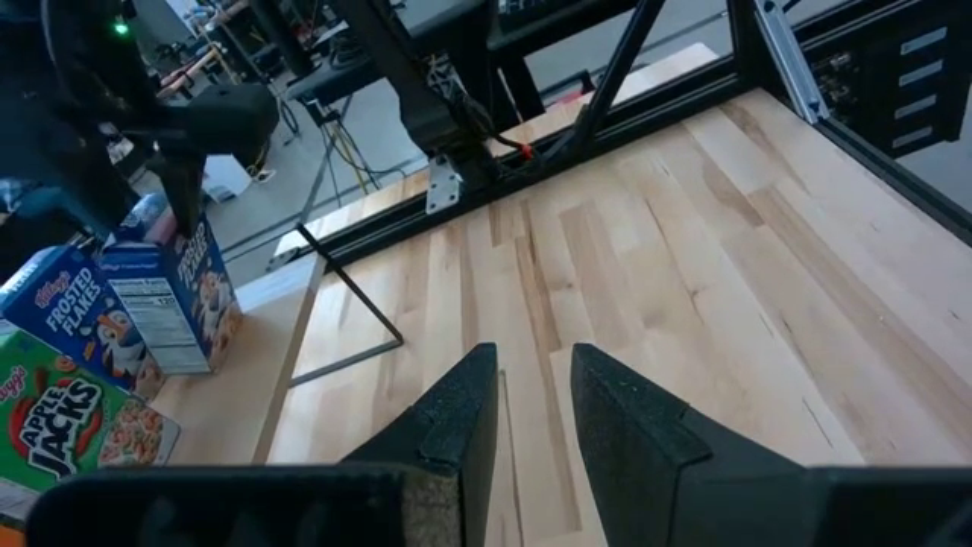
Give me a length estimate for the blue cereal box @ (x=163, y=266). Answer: 13.4 centimetres
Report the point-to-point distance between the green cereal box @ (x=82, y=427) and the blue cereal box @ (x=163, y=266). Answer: 10.7 centimetres
